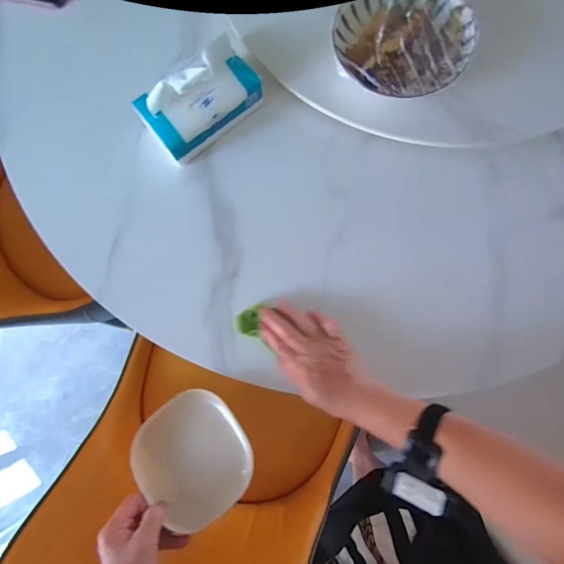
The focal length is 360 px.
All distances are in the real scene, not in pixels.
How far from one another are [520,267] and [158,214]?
0.51 m

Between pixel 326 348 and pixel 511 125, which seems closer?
pixel 326 348

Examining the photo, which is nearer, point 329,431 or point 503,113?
point 503,113

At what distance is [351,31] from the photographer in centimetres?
50.4

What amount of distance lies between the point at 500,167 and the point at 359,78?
8.98 inches

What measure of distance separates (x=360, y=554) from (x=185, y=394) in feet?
1.46

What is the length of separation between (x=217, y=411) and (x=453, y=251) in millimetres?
373

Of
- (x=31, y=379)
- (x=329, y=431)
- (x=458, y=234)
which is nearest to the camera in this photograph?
(x=458, y=234)

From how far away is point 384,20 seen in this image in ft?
1.55

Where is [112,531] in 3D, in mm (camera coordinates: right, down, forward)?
(-189, 280, 408)

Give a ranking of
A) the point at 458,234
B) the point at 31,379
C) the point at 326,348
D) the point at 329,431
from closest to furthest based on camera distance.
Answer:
the point at 326,348
the point at 458,234
the point at 329,431
the point at 31,379

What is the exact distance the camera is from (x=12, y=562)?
0.49m

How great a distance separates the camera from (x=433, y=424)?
1.192 feet

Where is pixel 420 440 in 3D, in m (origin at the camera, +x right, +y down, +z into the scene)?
(0.138, 0.158, 0.362)

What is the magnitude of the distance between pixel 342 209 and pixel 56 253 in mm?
420

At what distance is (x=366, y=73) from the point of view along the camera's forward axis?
1.532 ft

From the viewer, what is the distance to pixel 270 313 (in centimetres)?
47.9

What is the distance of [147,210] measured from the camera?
1.765ft

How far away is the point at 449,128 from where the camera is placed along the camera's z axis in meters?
0.50

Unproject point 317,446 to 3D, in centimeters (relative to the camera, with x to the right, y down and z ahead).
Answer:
(8.0, 36.8, 81.4)

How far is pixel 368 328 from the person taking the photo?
1.599 feet

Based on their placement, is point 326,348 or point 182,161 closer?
point 326,348

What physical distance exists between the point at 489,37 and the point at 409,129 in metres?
0.21
